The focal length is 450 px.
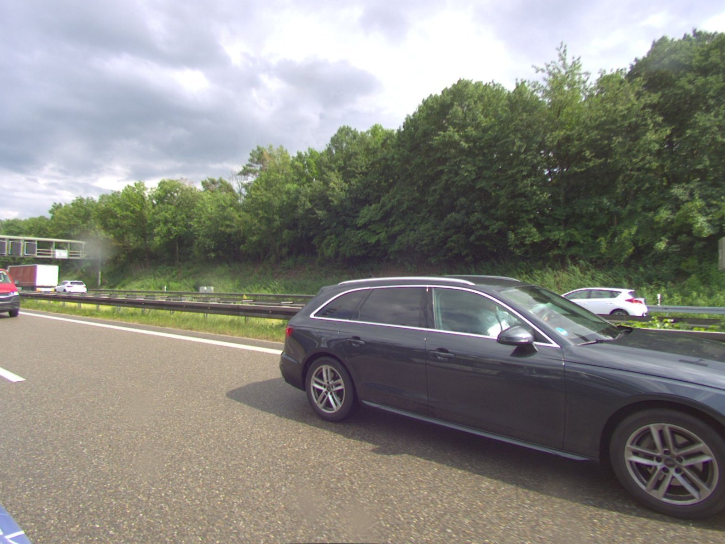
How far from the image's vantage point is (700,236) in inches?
1194

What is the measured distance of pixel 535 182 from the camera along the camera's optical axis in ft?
110

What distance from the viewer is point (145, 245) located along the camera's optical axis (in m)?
70.1

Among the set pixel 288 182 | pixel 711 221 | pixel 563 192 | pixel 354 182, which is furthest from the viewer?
pixel 288 182

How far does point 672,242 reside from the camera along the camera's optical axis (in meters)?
29.9

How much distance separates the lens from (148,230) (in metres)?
72.7

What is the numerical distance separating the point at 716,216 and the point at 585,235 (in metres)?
7.43

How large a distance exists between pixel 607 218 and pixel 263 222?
1440 inches

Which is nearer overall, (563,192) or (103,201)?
(563,192)

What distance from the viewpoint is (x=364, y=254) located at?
142ft

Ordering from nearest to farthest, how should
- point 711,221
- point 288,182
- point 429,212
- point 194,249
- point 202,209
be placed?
point 711,221
point 429,212
point 288,182
point 202,209
point 194,249

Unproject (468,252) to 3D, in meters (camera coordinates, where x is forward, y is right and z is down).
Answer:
(36.55, 8.40, -1.50)

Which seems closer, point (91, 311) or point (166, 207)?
point (91, 311)

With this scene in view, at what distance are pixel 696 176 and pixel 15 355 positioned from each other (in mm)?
36917

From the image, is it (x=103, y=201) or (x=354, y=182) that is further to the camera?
(x=103, y=201)

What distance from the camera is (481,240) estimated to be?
38265mm

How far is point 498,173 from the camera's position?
3585 cm

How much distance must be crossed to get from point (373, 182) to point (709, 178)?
89.3 feet

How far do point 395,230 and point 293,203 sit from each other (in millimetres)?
19288

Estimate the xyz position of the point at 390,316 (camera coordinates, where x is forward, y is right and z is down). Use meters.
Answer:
(5.26, 0.32, 0.49)

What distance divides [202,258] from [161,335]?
52092mm

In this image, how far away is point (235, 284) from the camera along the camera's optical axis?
52.1 metres

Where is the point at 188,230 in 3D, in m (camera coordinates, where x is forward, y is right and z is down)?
(69.09, -27.25, -6.30)
